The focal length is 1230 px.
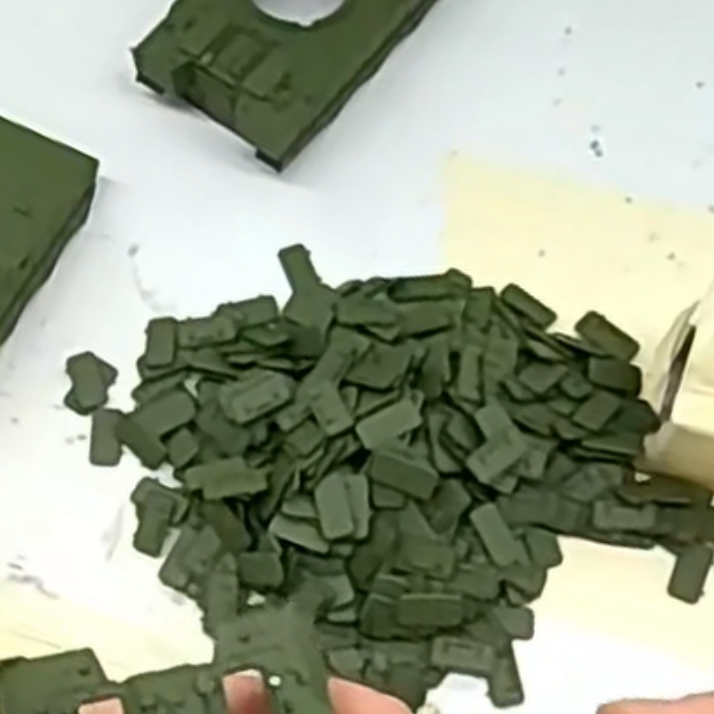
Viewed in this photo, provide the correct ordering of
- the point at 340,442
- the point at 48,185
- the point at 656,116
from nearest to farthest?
the point at 340,442, the point at 48,185, the point at 656,116

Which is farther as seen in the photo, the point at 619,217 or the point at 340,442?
the point at 619,217

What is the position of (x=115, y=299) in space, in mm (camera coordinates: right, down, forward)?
(-59, -14, 300)

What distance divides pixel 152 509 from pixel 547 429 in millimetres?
91

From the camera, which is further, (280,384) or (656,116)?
(656,116)

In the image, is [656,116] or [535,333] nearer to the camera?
[535,333]

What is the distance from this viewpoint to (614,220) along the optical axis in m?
0.31

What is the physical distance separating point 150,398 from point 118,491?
0.92 inches

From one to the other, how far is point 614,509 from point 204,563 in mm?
92

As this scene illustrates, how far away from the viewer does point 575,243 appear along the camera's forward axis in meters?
0.31

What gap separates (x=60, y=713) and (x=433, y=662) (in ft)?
0.39

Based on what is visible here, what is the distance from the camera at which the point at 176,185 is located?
0.31 meters

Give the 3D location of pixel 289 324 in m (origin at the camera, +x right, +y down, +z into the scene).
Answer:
(-0.016, -0.008, 0.291)

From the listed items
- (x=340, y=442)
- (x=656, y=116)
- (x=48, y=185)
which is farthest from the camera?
(x=656, y=116)

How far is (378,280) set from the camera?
11.78 inches

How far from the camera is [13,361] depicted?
0.29 meters

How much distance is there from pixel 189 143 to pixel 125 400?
0.238 ft

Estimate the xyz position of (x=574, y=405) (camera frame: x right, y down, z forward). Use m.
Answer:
(0.049, 0.011, 0.281)

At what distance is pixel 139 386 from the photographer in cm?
28.9

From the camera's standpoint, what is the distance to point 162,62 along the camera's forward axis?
0.31m

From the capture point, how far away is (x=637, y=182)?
31.7cm

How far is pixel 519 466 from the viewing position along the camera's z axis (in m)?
0.27

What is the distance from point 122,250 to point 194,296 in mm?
23
